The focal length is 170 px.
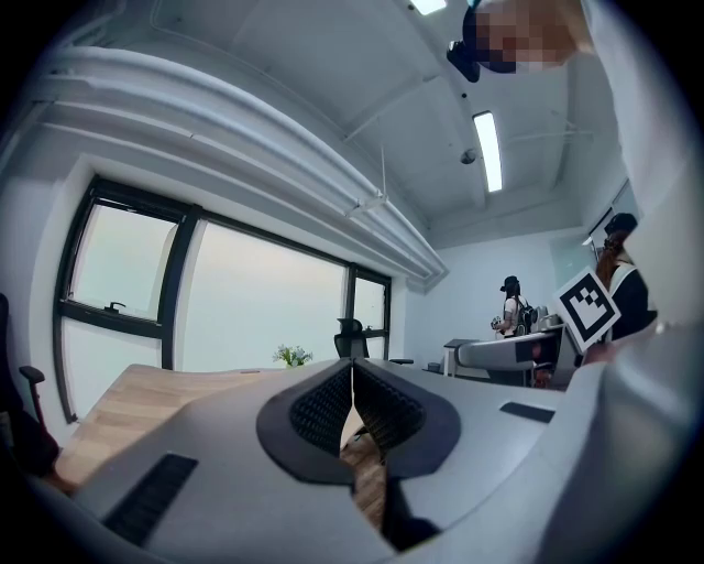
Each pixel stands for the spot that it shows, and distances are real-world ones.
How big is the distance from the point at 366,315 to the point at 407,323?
0.759 m

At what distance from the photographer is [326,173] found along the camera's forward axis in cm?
95.5

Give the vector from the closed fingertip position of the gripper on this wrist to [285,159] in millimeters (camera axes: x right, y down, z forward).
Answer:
(-410, -786, 731)

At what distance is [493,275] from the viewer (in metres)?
2.602

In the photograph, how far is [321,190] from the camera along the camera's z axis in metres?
1.106

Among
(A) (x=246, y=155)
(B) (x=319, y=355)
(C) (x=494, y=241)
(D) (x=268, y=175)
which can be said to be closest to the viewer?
(A) (x=246, y=155)

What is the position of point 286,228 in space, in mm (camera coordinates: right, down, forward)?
(-535, -420, 1283)

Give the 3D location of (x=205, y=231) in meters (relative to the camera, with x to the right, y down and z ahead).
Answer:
(-1.122, -0.366, 1.003)

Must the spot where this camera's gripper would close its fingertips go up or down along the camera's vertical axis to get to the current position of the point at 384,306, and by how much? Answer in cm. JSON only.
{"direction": "down", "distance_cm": 39.7}

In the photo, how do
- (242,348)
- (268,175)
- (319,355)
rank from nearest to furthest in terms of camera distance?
1. (268,175)
2. (242,348)
3. (319,355)

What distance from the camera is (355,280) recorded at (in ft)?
6.973

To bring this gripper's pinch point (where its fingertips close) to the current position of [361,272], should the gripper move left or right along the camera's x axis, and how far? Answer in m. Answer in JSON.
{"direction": "right", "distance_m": 0.124}

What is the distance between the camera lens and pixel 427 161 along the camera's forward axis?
6.958ft

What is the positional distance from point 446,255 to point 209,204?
3845mm

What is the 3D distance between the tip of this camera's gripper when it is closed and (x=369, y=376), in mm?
26

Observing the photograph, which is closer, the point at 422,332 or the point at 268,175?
the point at 268,175

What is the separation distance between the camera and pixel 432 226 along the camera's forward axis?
3568mm

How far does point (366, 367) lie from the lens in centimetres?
8.9

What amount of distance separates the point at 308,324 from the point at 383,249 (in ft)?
4.356

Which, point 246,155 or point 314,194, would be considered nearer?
point 246,155

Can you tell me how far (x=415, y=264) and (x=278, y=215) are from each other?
7.797 feet

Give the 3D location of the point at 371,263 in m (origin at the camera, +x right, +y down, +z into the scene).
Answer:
(0.253, -0.204, 2.128)

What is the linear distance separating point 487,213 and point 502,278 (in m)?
1.451

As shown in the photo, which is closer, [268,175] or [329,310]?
[268,175]

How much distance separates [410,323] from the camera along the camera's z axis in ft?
8.856

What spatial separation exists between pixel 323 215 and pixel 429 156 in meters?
1.984

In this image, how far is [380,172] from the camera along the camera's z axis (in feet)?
7.441
